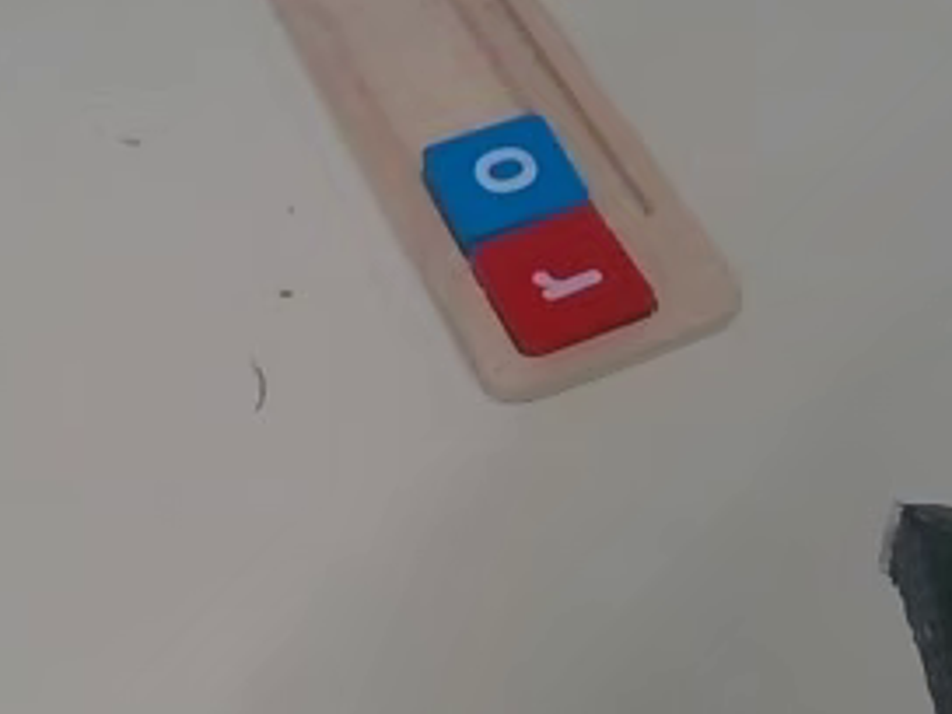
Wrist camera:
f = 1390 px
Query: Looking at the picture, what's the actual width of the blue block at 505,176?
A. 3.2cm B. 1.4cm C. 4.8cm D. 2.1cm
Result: A
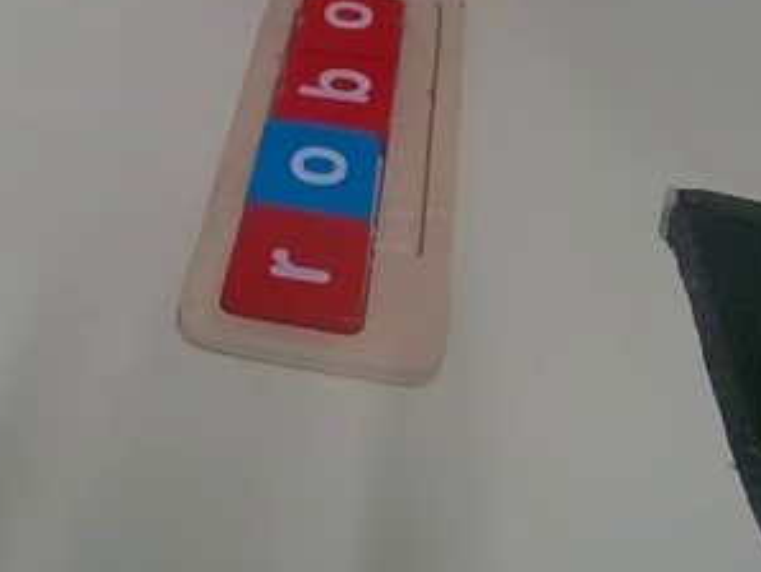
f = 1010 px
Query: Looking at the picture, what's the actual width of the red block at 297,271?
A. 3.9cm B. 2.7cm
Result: B
